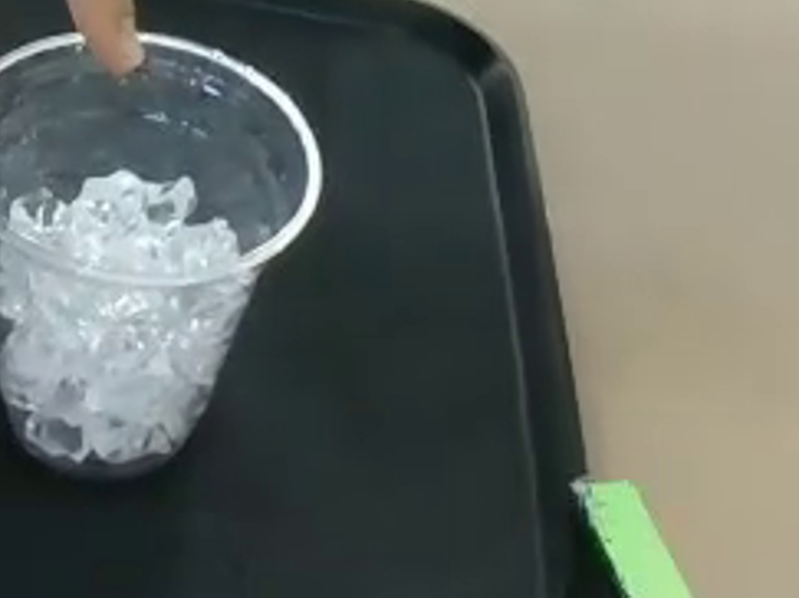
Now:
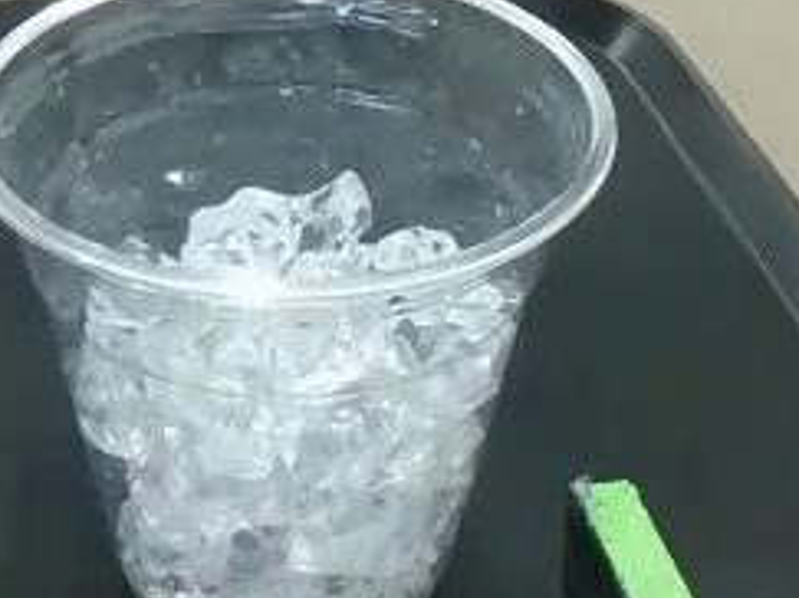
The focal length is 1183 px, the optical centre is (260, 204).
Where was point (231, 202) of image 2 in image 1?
[111, 177]
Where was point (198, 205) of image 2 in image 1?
[91, 174]
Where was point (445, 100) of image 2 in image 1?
[248, 152]
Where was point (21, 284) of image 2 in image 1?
out of view
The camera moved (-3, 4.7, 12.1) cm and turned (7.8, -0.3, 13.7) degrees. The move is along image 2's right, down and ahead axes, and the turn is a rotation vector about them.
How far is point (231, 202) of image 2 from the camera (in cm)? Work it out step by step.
Same point in image 1: (111, 177)
Lens distortion: small
Without the rotation = (111, 177) rotated by (-7.8, 0.3, -13.7) degrees = (133, 373)
Shift in y = 373 − 202 = 171 px
Pixels from centre = 373 − 204 = 169 px
Depth = (focal length × move down − pixels from centre × move ahead) / shift = (1183 × 4.7 − 169 × 12.1) / 171 = (5560.1 − 2044.9) / 171 = 3515.2 / 171 = 20.6 cm
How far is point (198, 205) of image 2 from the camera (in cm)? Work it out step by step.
Same point in image 1: (91, 174)
Lens distortion: small
Without the rotation = (91, 174) rotated by (-7.8, 0.3, -13.7) degrees = (113, 375)
Shift in y = 375 − 205 = 170 px
Pixels from centre = 375 − 204 = 171 px
Depth = (focal length × move down − pixels from centre × move ahead) / shift = (1183 × 4.7 − 171 × 12.1) / 170 = (5560.1 − 2069.1) / 170 = 3491 / 170 = 20.5 cm
